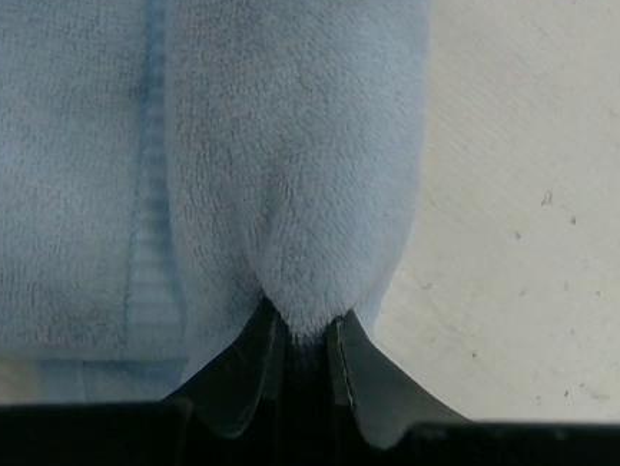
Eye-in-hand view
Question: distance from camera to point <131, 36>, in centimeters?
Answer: Around 16.6 cm.

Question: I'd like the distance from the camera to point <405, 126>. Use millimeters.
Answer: Around 142 mm.

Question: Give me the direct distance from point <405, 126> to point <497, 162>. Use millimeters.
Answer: Around 86 mm.

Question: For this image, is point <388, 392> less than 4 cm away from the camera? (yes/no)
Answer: No.

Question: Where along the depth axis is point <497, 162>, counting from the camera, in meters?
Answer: Around 0.215 m.

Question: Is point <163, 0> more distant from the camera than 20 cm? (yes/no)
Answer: No.

